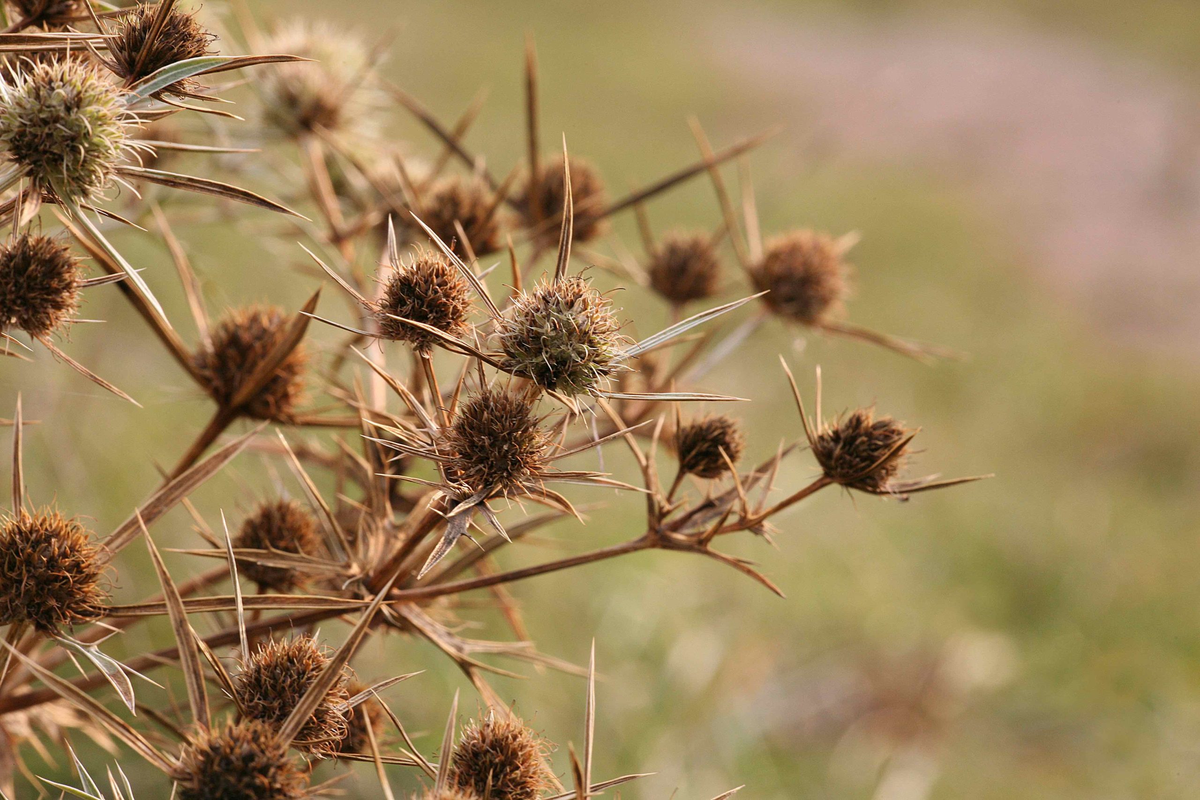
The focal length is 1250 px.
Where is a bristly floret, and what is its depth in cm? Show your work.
Pixel: (562, 337)
Endpoints: (500, 319), (619, 355)
Apparent span = √((619 − 500)² + (355 − 319)²) = 124 px
Physical span ≈ 1.3 cm
Distance from the camera = focal length × physical span ÷ apparent span = 1250 × 1.3 ÷ 124 = 13.1 cm
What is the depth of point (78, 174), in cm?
12.7
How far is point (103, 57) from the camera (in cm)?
13.6
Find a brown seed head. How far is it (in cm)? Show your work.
Pixel: (287, 690)
Endpoints: (253, 651), (341, 740)
Apparent span = √((341 − 253)² + (740 − 651)²) = 125 px
Physical span ≈ 1.3 cm
Distance from the camera = focal length × physical span ÷ apparent span = 1250 × 1.3 ÷ 125 = 13.0 cm
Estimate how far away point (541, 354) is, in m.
0.133
